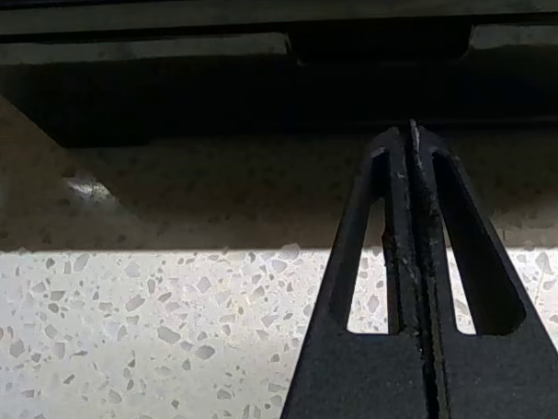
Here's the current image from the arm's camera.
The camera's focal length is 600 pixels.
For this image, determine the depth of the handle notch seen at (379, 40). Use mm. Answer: Roughly 145mm from the viewpoint.
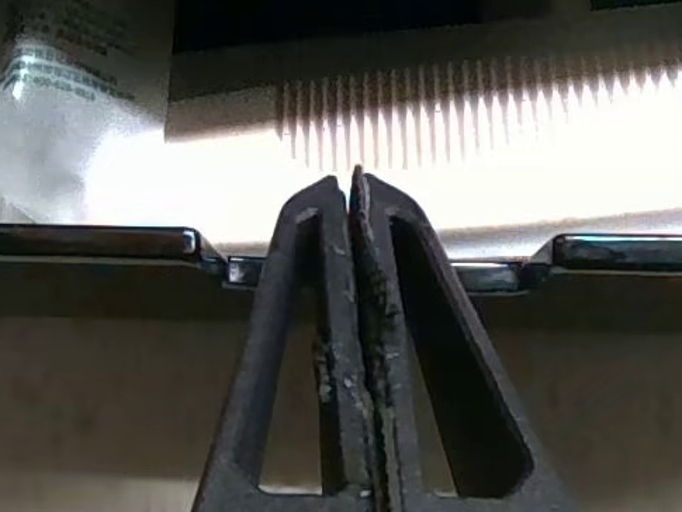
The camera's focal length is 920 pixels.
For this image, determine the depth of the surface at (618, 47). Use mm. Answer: Roughly 145mm from the viewpoint.
